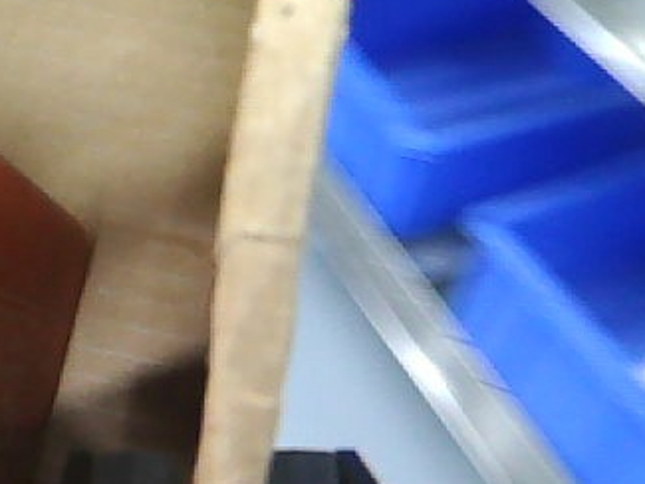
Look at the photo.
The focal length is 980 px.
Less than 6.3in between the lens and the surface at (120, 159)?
No
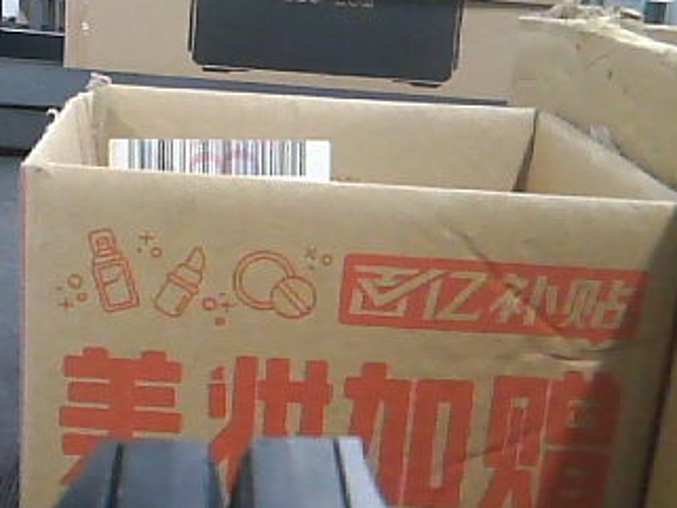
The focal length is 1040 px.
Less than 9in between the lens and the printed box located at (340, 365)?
No
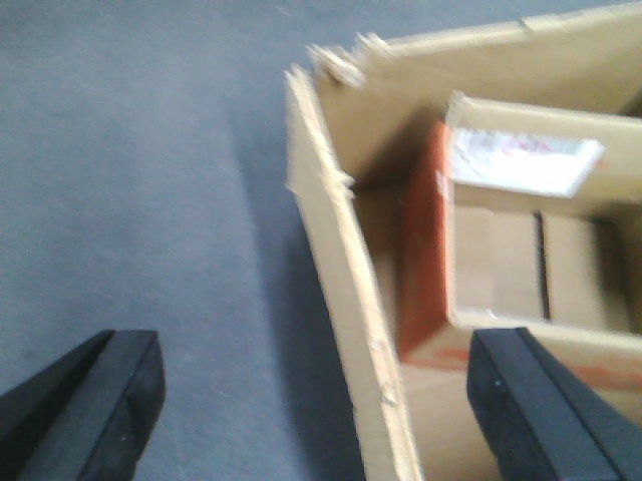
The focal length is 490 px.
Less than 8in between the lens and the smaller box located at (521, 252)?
No
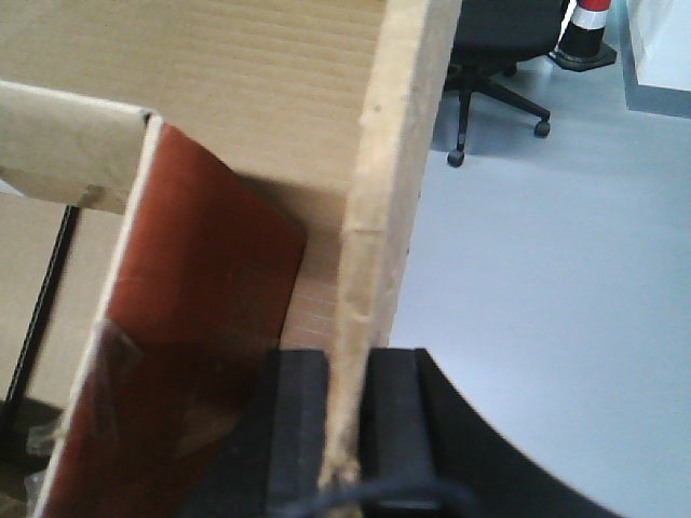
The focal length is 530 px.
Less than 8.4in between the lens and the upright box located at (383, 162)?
Yes
